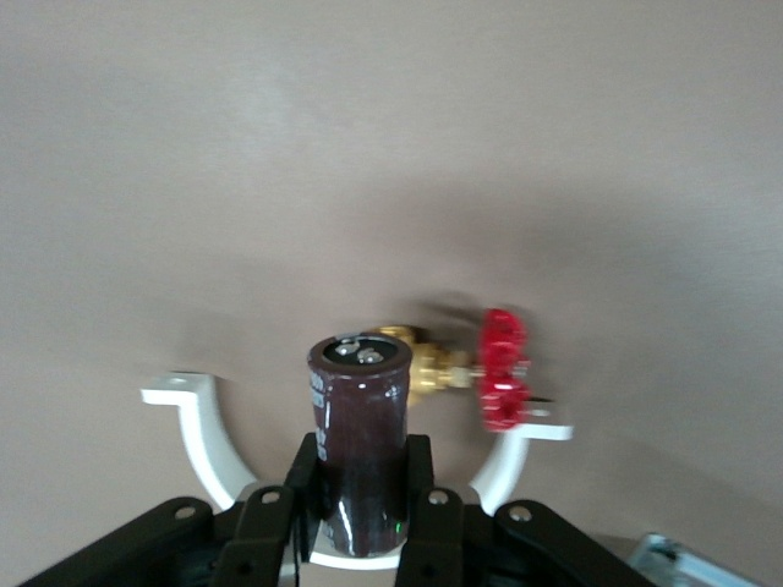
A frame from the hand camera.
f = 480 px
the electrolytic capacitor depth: 13.3 centimeters
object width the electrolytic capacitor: 2.6 centimeters
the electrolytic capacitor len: 6.8 centimeters
